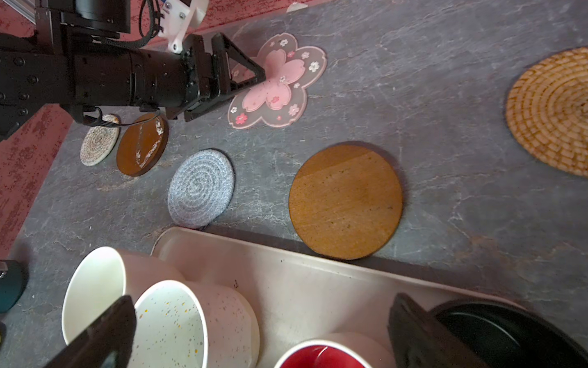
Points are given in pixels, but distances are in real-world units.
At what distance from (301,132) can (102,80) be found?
0.217 m

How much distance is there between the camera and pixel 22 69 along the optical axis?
0.173 m

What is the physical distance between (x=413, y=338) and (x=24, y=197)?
79.6 centimetres

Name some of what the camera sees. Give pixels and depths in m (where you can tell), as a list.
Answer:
- brown disc (345, 203): 0.282 m
- black cup (534, 346)

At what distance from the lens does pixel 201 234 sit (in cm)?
33.0

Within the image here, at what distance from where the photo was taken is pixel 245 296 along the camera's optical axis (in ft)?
0.978

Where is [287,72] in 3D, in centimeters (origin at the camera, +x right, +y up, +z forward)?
(-1.2, 14.7, 37.8)

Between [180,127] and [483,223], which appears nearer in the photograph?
[483,223]

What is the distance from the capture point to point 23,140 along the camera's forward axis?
1.771 feet

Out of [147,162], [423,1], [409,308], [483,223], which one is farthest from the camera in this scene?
[147,162]

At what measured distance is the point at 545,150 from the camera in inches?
9.62

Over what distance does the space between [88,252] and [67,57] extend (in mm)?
327

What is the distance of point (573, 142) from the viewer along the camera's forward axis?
24.1 cm

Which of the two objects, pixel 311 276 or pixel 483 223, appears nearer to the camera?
pixel 483 223

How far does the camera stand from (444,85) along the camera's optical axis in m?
0.294

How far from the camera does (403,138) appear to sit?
293mm

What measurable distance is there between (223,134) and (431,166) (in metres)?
0.258

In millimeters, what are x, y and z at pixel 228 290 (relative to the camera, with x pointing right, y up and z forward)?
(-64, -93, 266)
